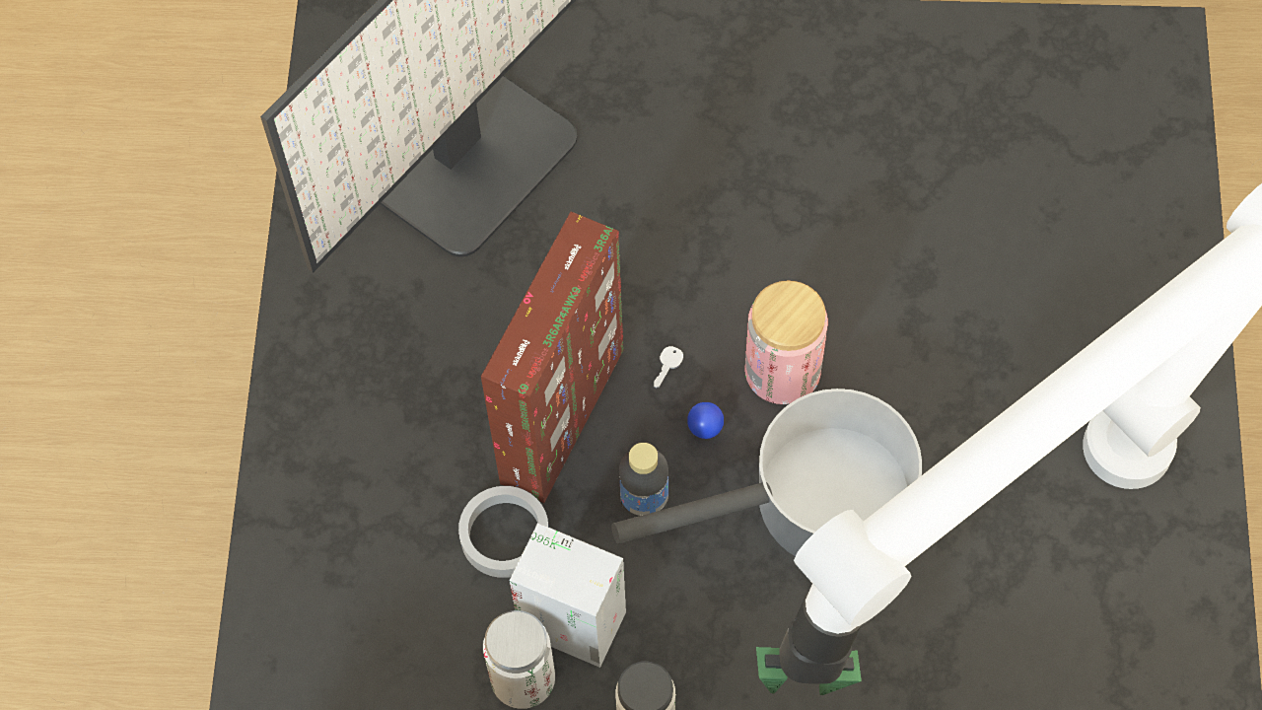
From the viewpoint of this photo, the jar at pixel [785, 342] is 2.36 m away.
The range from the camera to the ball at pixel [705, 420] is 2.44 m.
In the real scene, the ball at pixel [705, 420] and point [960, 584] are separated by 0.32 m, point to point.
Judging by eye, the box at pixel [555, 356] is 2.23 m from the camera.
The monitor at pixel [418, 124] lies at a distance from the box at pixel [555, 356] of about 0.37 m.
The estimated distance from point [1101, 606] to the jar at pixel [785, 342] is 0.44 m.
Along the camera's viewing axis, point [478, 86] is 2.52 m out.
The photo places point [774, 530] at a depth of 2.40 m.
